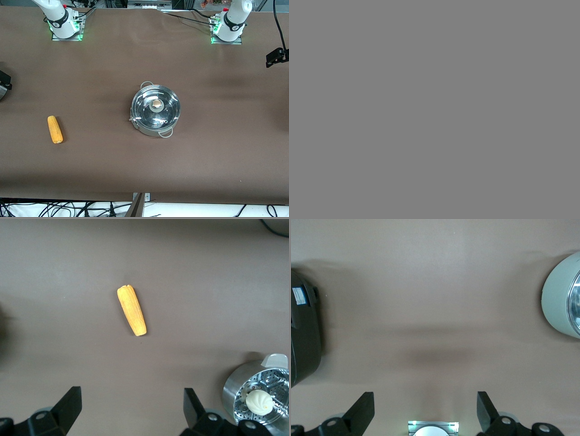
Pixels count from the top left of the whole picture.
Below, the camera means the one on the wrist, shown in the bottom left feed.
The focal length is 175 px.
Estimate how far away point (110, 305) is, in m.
0.55
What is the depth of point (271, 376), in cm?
57.9
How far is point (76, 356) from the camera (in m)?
0.57
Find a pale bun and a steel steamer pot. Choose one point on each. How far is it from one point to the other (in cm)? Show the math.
Pale bun: pixel (259, 400), depth ≈ 54.4 cm
Steel steamer pot: pixel (239, 386), depth ≈ 51.0 cm
Difference across the image ≈ 10.0 cm
Depth difference = 54.4 − 51.0 = 3.4 cm
Distance = √(difference across the image² + depth difference²) = √(10.0² + 3.4²) = 10.6 cm
